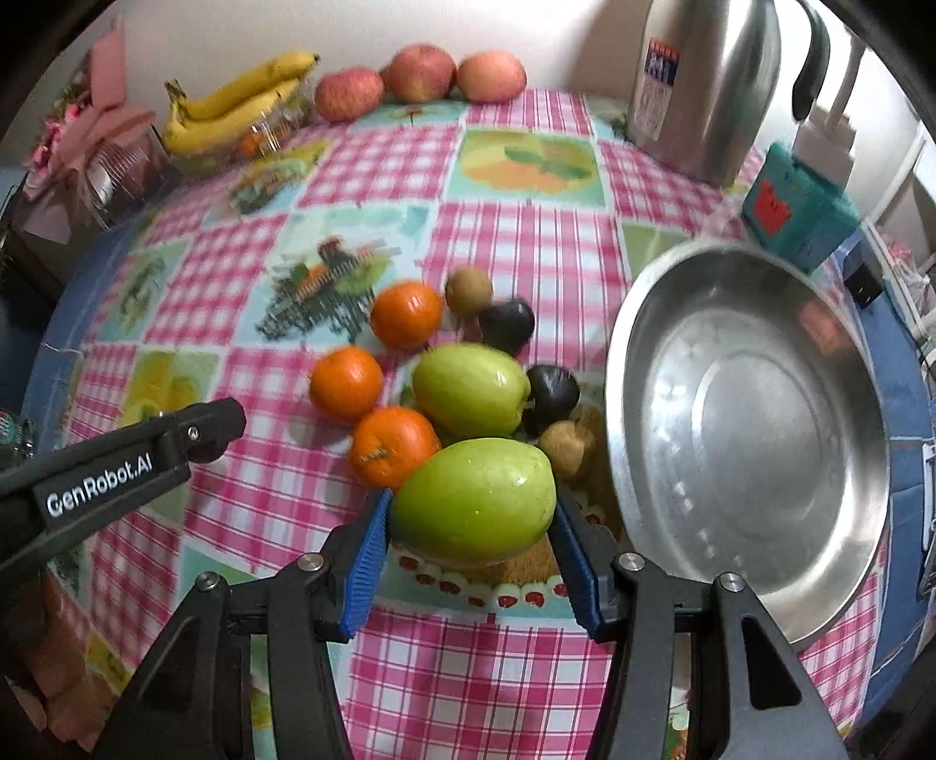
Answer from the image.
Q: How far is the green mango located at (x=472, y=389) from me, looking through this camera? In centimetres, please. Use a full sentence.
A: Relative to the camera, the green mango located at (x=472, y=389) sits at a depth of 14.1 centimetres.
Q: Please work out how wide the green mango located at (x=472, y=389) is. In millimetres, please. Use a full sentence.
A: To grasp the green mango located at (x=472, y=389), the gripper must open about 48 millimetres.
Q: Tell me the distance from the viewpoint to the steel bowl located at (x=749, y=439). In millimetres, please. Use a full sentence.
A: Measured from the camera, the steel bowl located at (x=749, y=439) is 157 millimetres away.
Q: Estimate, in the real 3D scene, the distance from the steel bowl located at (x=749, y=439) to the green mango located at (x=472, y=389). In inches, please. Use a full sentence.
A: The segment joining the steel bowl located at (x=749, y=439) and the green mango located at (x=472, y=389) has a length of 6.3 inches.
